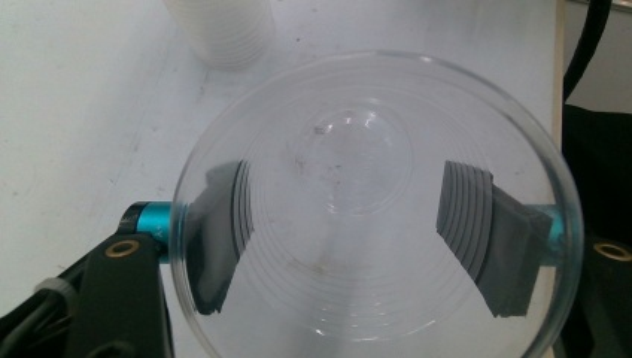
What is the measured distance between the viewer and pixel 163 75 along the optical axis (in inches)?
10.18

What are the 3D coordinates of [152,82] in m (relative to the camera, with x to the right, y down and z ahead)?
(-0.129, -0.076, 0.257)

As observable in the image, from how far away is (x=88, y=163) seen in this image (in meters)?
0.24

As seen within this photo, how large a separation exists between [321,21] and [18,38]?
0.26 meters

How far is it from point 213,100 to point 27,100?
15.2 cm

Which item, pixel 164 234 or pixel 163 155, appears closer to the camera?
pixel 164 234

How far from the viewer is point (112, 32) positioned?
0.908ft

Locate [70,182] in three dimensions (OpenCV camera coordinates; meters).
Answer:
(-0.177, 0.003, 0.232)

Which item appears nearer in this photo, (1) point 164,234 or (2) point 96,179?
(1) point 164,234

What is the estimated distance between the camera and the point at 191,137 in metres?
0.24

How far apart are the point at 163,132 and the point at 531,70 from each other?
285 mm

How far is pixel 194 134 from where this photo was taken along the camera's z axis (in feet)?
0.79

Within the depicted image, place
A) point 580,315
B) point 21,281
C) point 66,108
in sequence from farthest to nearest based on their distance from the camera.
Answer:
point 66,108 → point 21,281 → point 580,315

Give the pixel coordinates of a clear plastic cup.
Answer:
(373, 208)

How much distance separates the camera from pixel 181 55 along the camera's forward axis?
0.26 m

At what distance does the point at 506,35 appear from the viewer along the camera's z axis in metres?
0.26

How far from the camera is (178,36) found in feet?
0.89

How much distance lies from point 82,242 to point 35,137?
98mm
